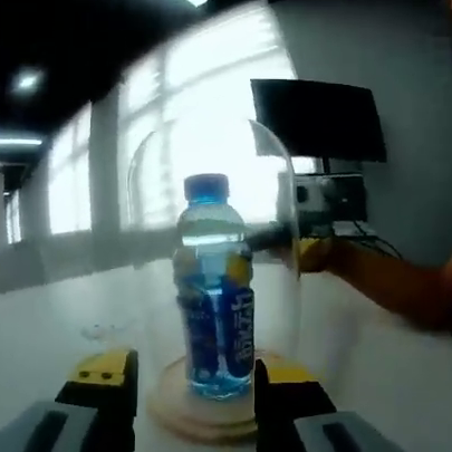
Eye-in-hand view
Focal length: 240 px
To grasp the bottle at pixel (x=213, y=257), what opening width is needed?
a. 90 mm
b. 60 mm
b
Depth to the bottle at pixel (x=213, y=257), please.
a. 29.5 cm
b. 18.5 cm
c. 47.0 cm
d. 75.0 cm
b
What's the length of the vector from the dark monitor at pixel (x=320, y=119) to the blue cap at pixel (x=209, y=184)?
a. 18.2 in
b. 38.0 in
b
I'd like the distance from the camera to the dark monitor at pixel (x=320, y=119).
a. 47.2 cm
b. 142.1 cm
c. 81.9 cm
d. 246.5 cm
c
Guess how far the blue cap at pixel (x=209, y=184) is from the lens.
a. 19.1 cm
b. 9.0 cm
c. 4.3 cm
a
